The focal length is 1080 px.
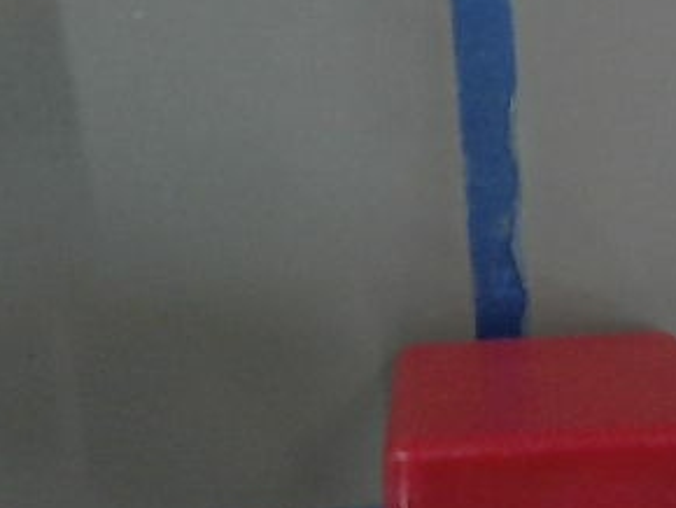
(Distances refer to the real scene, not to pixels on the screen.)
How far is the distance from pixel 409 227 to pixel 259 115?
31 mm

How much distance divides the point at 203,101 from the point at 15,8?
0.108 feet

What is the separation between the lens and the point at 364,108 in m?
0.179

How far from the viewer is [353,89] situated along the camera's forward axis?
7.02 inches

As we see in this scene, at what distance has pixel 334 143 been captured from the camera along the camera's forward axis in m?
0.180

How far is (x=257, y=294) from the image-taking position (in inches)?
7.33

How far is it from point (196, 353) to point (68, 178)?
3.6cm

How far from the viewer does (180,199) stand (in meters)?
0.184

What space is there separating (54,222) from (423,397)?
7.1cm

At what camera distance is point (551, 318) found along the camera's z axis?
0.183 meters

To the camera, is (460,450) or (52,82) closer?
(460,450)

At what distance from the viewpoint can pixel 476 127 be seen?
7.00 inches

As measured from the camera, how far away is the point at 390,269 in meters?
0.184

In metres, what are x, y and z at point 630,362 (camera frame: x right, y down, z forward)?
(0.046, 0.017, 0.167)

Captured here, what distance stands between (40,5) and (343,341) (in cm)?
7.3

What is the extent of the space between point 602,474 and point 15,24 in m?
0.116

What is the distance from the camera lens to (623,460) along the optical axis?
5.39 inches

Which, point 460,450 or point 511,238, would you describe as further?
point 511,238

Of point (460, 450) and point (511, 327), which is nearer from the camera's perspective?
point (460, 450)

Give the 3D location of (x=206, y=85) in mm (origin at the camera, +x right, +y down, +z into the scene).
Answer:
(-21, -28, 180)

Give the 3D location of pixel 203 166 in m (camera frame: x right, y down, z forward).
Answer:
(-0.022, -0.015, 0.183)
